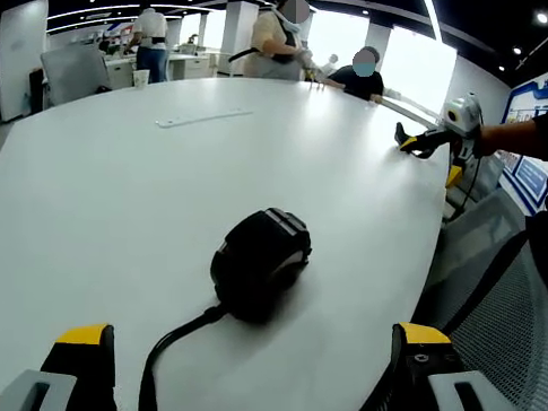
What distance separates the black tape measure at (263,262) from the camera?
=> About 16.0 cm
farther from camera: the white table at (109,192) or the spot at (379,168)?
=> The spot at (379,168)
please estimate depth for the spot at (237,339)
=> About 18.1 cm
